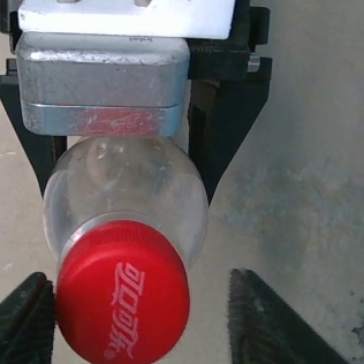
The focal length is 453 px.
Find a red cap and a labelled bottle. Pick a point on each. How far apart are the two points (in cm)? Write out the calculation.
Red cap: at (122, 310), depth ≈ 9.3 cm
Labelled bottle: at (113, 212), depth ≈ 10.7 cm
Gap in the image plane ≈ 1.8 cm
Depth gap = 10.7 - 9.3 = 1.4 cm
Straight-line distance = √(gap in the image plane² + depth gap²) = √(1.8² + 1.4²) = 2.3 cm
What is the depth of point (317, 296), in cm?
36.2
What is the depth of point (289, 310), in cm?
7.4
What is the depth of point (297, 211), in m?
0.37
